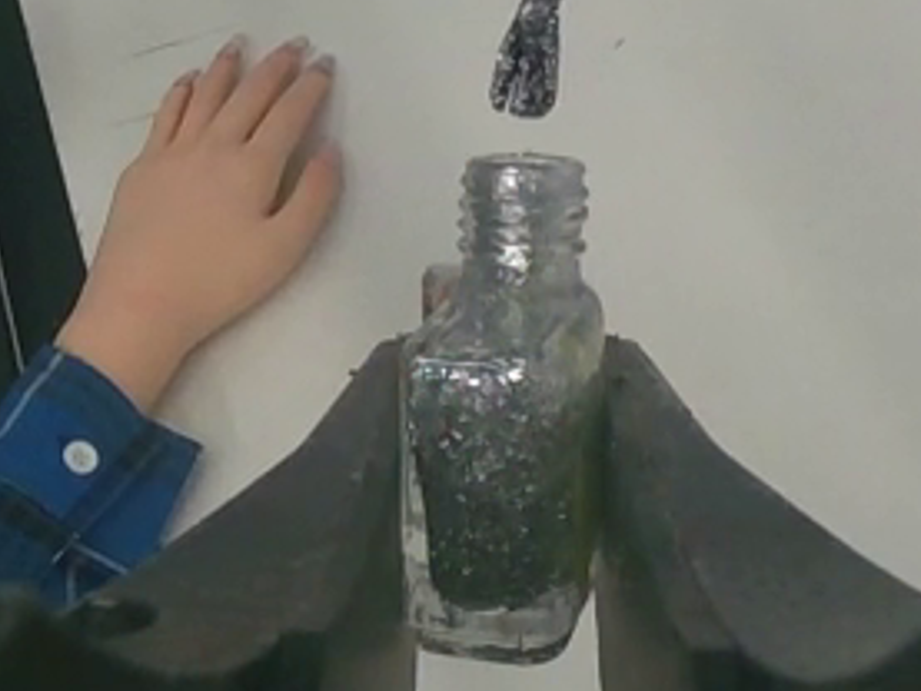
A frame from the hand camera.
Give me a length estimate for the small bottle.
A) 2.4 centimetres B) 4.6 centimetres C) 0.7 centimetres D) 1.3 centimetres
B)

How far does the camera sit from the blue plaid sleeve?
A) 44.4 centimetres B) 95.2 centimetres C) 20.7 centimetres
A)

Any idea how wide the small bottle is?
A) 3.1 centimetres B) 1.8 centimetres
B)

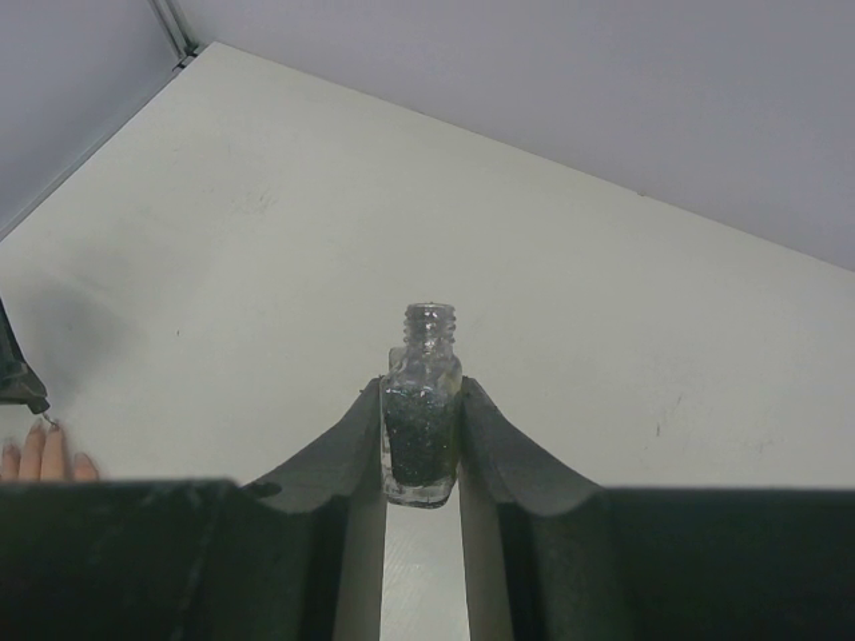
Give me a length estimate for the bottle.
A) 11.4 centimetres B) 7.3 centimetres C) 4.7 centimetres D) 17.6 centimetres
C)

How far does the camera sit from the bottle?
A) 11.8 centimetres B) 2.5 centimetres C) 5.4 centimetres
A)

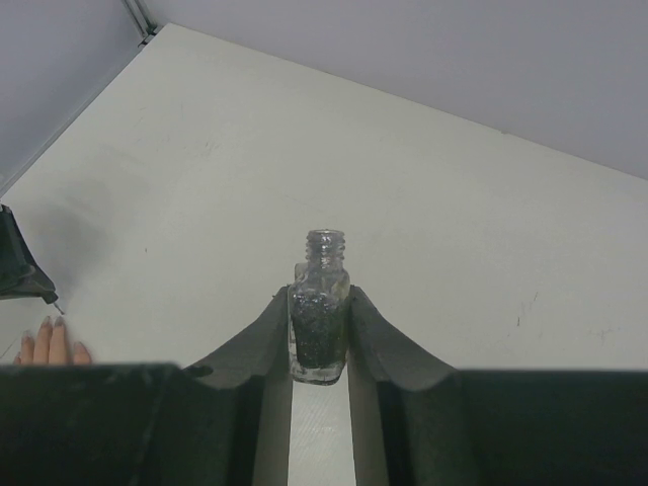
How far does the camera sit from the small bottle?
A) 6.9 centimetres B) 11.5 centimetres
B)

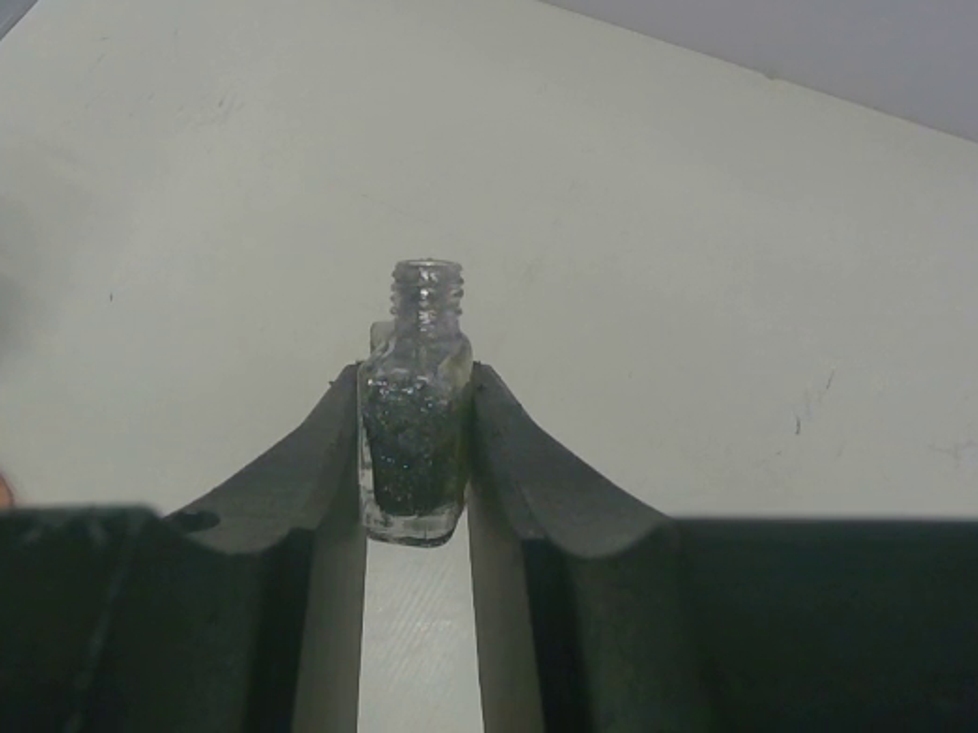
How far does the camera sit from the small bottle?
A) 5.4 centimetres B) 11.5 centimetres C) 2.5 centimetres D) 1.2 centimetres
B)

